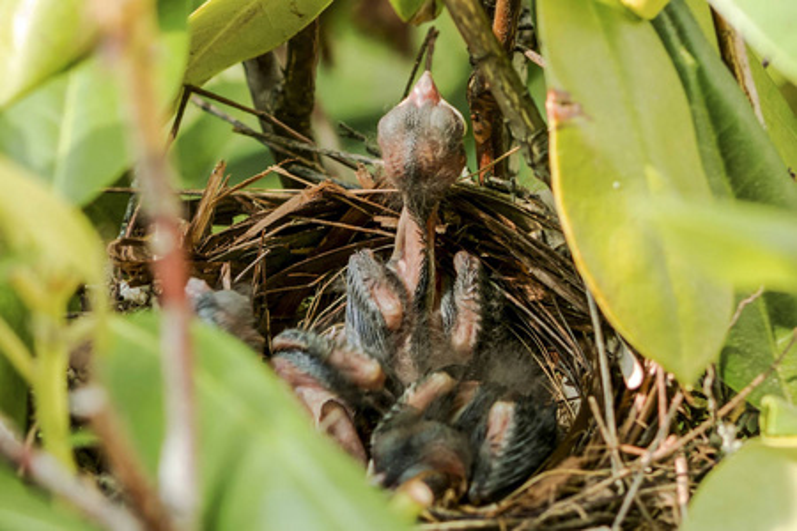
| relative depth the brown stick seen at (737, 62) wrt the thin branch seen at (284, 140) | -0.061 m |
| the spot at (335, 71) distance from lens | 0.393 m |
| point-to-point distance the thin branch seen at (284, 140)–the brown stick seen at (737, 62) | 0.106 m |
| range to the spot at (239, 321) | 0.266 m |
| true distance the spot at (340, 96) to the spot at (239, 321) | 0.140 m |
